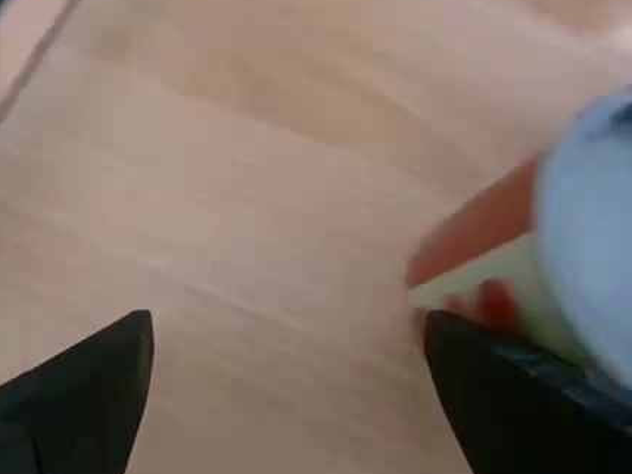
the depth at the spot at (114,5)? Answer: Estimated at 5.9 in.
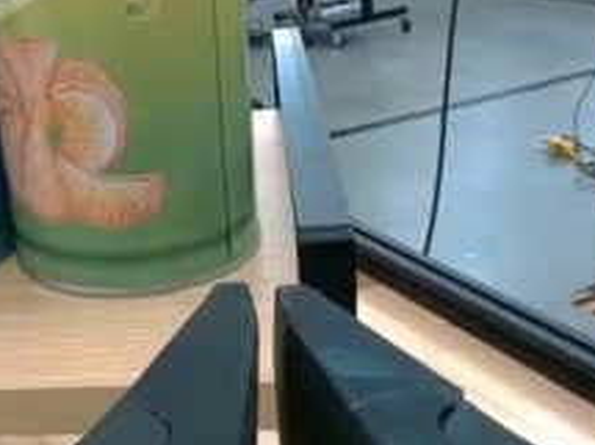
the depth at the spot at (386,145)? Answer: Estimated at 128.3 in.
